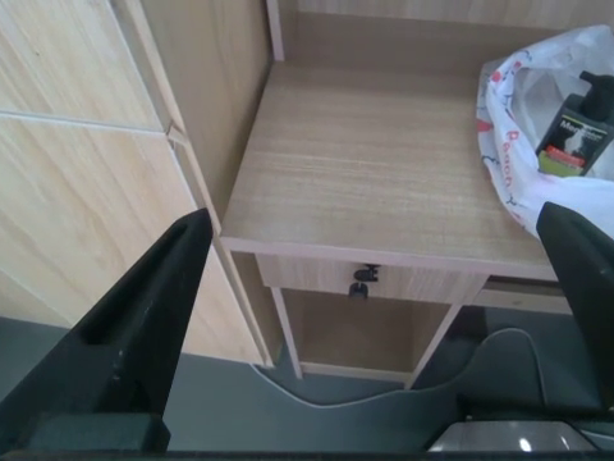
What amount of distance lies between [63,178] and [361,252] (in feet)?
1.16

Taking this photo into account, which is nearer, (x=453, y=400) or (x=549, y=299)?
(x=549, y=299)

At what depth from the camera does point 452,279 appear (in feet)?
1.70

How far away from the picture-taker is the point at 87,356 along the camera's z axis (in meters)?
0.08

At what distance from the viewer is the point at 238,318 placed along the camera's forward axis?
0.78 meters

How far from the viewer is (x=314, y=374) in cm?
107.6

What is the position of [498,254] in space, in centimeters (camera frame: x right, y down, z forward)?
(20.6, 2.6, 45.3)

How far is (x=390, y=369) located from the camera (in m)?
0.97

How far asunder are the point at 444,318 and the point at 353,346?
375 millimetres

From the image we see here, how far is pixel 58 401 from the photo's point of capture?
72 millimetres

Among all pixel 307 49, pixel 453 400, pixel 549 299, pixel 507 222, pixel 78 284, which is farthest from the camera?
pixel 453 400

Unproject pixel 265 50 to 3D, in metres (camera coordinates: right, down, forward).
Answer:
(-0.061, -0.261, 0.632)

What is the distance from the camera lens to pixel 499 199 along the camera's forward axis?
0.49 meters

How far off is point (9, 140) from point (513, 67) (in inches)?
23.73

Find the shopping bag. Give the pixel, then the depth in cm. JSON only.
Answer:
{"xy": [522, 182], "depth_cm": 41.9}

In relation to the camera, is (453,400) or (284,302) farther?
(453,400)

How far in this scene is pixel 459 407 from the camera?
1.01m

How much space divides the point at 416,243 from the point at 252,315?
0.43 metres
